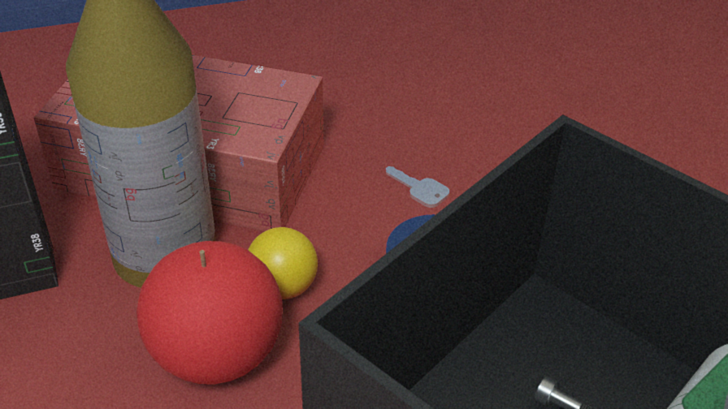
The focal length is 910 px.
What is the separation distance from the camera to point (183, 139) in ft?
1.617

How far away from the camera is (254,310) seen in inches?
18.39

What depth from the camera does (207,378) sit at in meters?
0.474

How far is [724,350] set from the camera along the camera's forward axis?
0.448 m

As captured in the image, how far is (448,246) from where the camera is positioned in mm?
446

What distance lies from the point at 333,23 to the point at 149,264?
1.070ft

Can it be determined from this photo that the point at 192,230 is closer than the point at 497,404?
No

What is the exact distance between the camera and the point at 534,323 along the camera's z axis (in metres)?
0.535

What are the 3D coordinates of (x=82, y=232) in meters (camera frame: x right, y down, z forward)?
(-0.182, 0.018, 0.589)

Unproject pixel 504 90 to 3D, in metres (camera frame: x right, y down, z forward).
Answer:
(0.110, -0.089, 0.715)

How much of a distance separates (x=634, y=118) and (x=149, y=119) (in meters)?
0.385

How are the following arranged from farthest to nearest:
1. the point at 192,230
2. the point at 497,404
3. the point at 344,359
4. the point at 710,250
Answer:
the point at 192,230 > the point at 497,404 > the point at 710,250 > the point at 344,359

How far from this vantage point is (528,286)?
55.7 centimetres

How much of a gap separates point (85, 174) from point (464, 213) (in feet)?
0.924

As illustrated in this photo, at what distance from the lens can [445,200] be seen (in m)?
0.618

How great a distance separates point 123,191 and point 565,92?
0.369 meters

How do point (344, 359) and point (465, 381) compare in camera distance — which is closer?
point (344, 359)
